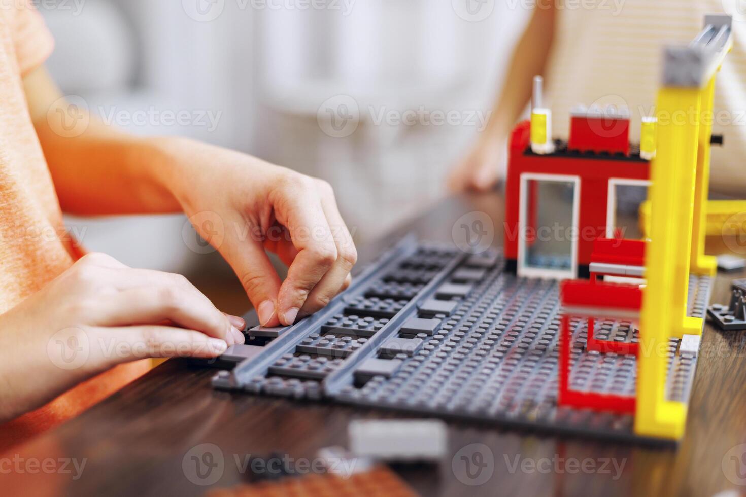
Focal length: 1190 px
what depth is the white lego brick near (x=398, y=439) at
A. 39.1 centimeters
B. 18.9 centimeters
A. 39.1 centimeters
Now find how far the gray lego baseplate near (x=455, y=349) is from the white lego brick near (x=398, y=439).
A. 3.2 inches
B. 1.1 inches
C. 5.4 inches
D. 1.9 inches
A. 3.2 inches
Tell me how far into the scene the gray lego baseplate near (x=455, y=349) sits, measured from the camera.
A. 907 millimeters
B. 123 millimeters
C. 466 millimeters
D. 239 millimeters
C. 466 millimeters
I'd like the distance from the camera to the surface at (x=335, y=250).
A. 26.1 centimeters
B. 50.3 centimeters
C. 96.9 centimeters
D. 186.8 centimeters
B. 50.3 centimeters
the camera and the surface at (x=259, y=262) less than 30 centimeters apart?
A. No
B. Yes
A. No
